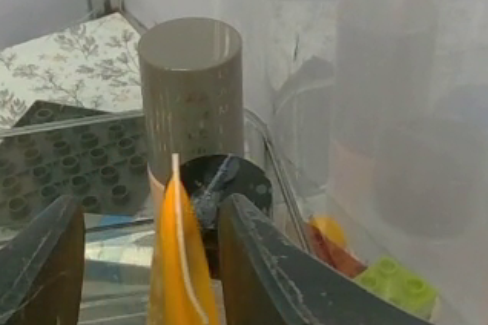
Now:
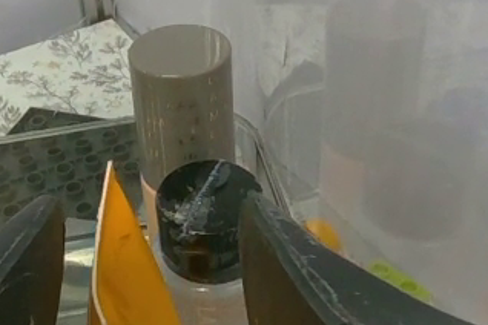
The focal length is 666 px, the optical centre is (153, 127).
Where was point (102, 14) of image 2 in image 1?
[108, 7]
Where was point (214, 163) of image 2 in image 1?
[222, 157]
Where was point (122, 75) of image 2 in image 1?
[128, 69]
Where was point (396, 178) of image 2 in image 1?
[404, 175]
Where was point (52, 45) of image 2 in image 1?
[59, 38]
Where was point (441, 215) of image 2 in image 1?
[448, 213]
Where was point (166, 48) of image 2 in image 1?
[176, 41]
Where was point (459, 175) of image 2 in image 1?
[468, 173]
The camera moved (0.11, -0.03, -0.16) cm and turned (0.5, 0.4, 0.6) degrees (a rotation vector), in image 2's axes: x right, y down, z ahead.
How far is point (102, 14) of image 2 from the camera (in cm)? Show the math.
In image 1: (108, 7)
Lens distortion: small
With the camera's turn undone = (108, 7) rotated by (-0.5, -0.4, -0.6) degrees = (102, 13)
Shift in y = 13 - 14 = -1 px, too small to triangulate
Depth by eye ≈ 72.4 cm
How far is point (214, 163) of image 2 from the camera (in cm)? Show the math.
In image 1: (222, 157)
Lens distortion: small
With the camera's turn undone = (222, 157) rotated by (-0.5, -0.4, -0.6) degrees = (218, 162)
Shift in x = 218 - 214 = 4 px, too small to triangulate
Depth by eye ≈ 19.1 cm
